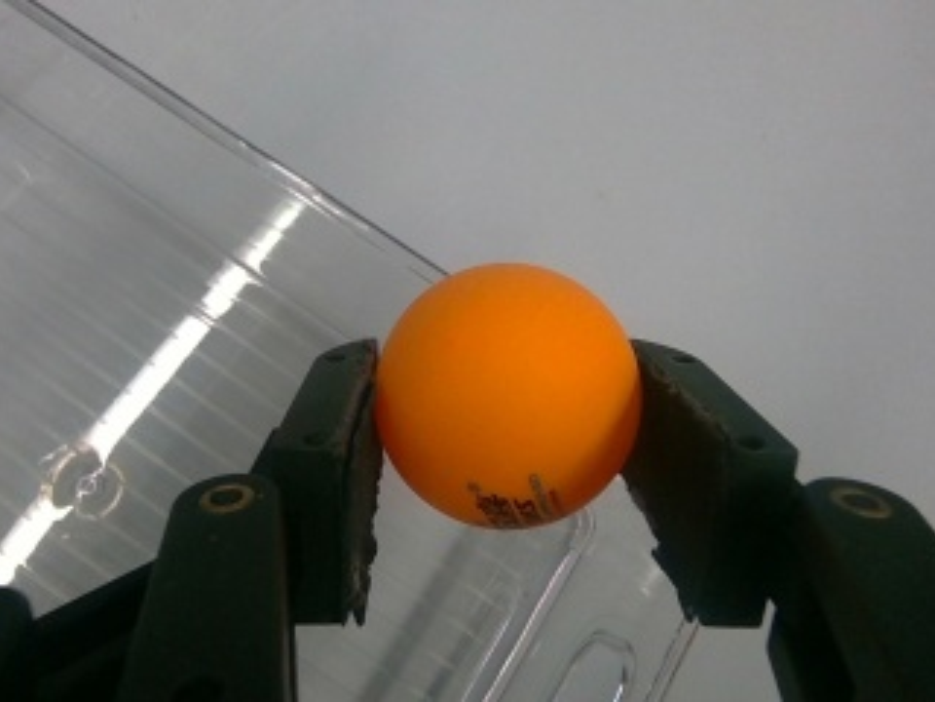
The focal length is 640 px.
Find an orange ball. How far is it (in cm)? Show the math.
Position in the image: (509, 381)
Opposite edges: (506, 264), (506, 527)
Span in the image = 527 - 264 = 263 px
Real span ≈ 3.2 cm
Depth = focal length * real span / span in the image = 640 * 3.2 / 263 = 7.8 cm
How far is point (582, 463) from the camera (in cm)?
7.3
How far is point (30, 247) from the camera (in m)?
0.195
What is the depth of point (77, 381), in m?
0.188
